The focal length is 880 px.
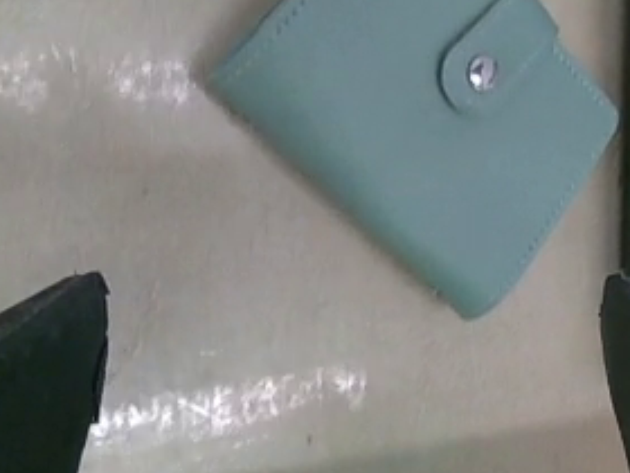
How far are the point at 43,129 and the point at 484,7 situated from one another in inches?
4.60

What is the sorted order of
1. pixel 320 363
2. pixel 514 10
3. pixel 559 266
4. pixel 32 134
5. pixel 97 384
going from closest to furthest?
pixel 97 384
pixel 32 134
pixel 514 10
pixel 320 363
pixel 559 266

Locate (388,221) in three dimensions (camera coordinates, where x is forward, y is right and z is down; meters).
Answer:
(0.235, 0.020, -0.004)

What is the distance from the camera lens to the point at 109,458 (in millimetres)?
235

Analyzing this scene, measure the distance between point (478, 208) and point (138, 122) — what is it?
94mm

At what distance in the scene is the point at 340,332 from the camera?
25.4cm

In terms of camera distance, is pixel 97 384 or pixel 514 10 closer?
pixel 97 384

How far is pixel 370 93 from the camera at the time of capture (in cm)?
22.2

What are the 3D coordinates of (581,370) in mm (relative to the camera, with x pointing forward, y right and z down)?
(293, 90, 45)

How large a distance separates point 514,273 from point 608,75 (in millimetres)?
76

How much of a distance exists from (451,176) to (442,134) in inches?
0.48

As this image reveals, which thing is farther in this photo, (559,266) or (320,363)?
(559,266)

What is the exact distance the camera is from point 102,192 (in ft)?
0.72

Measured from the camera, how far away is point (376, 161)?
0.747ft

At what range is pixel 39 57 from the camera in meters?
0.21

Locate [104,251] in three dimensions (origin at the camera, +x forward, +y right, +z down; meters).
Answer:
(0.223, -0.051, 0.003)

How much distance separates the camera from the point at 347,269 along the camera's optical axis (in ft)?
0.82

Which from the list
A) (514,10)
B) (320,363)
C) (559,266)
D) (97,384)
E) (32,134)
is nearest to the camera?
(97,384)

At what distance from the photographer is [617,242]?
0.945 feet

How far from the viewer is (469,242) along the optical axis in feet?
0.80

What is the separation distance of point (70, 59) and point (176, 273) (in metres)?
0.06

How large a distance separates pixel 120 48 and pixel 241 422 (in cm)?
10.5

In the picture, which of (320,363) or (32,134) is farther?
(320,363)
